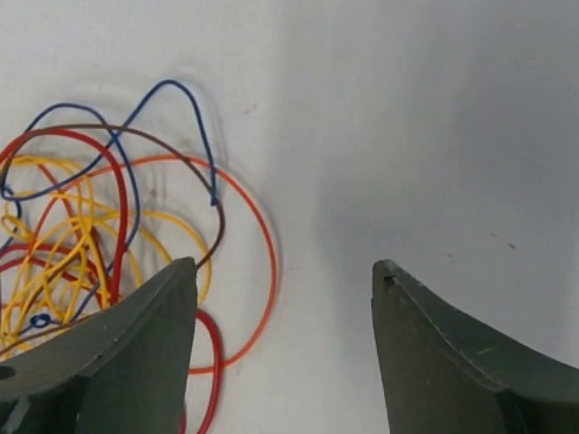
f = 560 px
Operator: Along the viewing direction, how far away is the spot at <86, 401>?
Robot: 68 millimetres
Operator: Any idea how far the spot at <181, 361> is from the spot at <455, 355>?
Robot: 64 millimetres
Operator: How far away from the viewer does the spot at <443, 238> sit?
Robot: 179 millimetres
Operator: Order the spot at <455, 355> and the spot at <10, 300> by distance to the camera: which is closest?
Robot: the spot at <455, 355>
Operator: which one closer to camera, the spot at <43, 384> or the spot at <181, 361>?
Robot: the spot at <43, 384>
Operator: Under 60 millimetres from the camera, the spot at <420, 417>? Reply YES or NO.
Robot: NO
